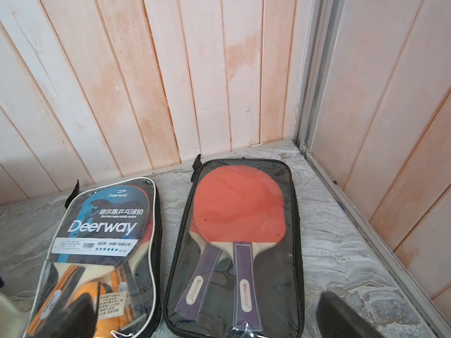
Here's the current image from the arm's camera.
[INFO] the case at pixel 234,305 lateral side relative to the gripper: right
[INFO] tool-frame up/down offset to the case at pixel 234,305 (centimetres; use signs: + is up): -16.7
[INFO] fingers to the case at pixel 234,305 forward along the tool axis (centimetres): 12.1
